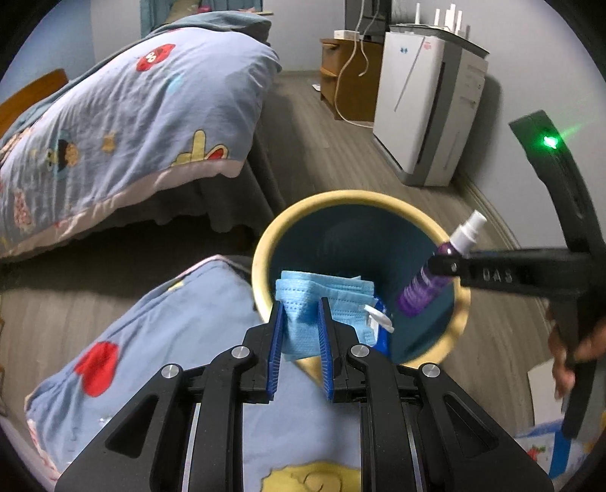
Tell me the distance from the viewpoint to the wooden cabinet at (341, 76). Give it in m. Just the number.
0.961
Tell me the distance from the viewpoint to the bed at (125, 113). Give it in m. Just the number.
0.251
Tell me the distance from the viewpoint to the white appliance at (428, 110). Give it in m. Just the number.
0.559
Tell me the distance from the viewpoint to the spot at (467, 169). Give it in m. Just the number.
0.733
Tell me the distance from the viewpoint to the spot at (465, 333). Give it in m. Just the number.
0.446
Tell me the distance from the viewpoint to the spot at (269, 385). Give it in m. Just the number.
0.065
